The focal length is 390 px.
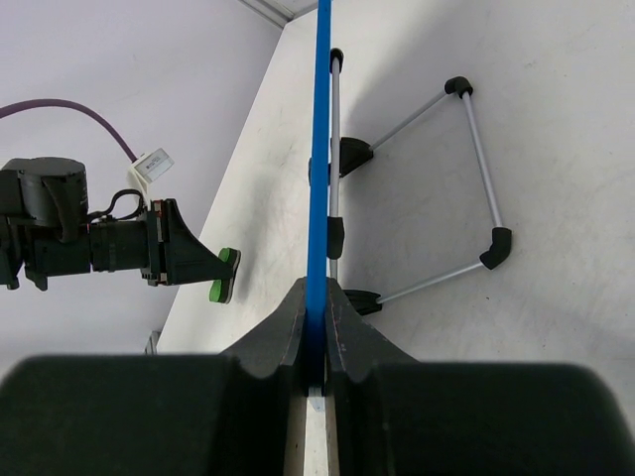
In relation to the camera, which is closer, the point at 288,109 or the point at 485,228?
the point at 485,228

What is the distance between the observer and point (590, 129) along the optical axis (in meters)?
0.210

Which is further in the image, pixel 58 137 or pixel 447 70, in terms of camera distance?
pixel 58 137

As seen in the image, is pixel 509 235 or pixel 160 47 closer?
pixel 509 235

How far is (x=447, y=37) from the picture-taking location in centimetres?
33.2

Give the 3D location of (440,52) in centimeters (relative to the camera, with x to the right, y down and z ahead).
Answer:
(10.6, -16.7, 33.4)

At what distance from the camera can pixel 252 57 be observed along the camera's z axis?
0.779 meters

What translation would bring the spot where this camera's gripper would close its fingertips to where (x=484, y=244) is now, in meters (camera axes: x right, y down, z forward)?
(0.105, -0.017, 0.091)

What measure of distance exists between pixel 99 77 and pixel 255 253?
45.0cm

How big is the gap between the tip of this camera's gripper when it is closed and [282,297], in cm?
29.0

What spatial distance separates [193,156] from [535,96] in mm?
675

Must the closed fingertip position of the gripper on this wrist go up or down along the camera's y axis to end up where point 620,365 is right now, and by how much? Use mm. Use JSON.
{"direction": "down", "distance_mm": 36}

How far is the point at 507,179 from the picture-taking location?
24.2 cm

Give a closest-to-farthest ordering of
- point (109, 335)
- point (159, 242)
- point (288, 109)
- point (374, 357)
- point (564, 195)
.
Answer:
point (374, 357) < point (564, 195) < point (159, 242) < point (288, 109) < point (109, 335)

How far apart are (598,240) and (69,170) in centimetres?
41.1

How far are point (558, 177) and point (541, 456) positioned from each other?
22.9 cm

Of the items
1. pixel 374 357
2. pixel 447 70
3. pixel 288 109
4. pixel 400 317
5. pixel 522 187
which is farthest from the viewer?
pixel 288 109

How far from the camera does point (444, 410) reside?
0.099ft

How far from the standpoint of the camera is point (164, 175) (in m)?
0.773

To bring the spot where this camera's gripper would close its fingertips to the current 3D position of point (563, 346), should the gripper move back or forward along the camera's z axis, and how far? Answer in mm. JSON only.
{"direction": "forward", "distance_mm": 39}

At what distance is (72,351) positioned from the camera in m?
0.796

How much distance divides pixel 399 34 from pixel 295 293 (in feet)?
1.220

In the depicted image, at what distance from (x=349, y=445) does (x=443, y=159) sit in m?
0.268

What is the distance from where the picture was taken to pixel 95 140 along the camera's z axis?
700 millimetres

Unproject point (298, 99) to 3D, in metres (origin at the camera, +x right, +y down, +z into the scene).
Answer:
(-0.030, -0.213, 0.572)

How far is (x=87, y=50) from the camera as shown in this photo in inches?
25.71

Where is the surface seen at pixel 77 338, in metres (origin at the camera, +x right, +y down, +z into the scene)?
(-0.498, 0.197, 0.793)
